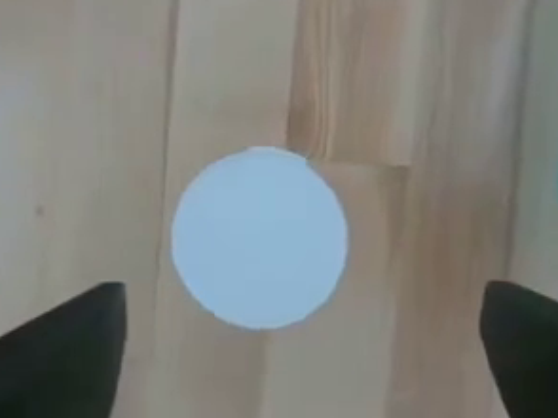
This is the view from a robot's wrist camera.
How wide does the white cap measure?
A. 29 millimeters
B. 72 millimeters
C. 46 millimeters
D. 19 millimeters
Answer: C.
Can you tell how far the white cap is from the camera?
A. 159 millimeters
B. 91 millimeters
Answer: A.
